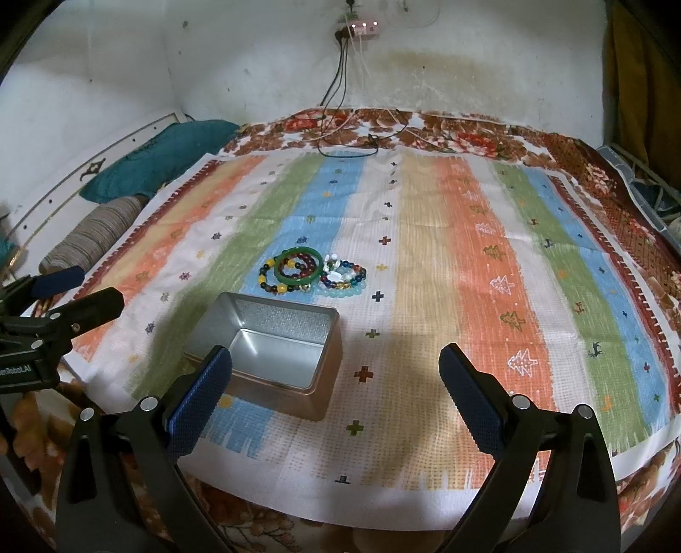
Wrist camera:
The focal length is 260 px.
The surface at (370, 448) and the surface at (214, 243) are 44 cm apart.
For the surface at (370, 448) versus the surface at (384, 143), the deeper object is the surface at (384, 143).
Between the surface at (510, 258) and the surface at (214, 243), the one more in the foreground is the surface at (510, 258).
